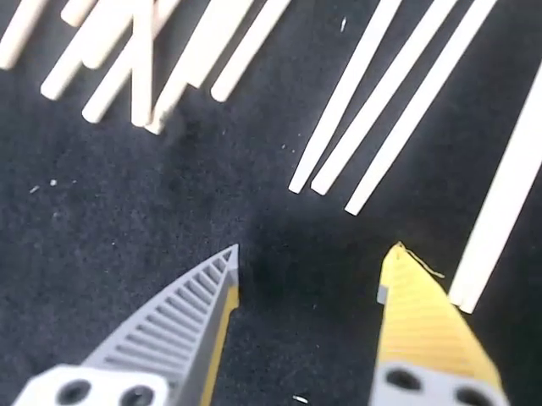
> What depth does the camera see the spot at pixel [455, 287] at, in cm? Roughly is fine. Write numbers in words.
Thirteen centimetres.
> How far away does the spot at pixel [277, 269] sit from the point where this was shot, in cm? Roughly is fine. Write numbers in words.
Fourteen centimetres.
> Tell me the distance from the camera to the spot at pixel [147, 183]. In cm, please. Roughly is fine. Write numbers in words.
Fourteen centimetres.
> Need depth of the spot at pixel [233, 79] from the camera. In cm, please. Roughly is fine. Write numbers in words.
Thirteen centimetres.
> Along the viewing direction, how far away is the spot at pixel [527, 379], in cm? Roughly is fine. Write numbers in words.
Fourteen centimetres.
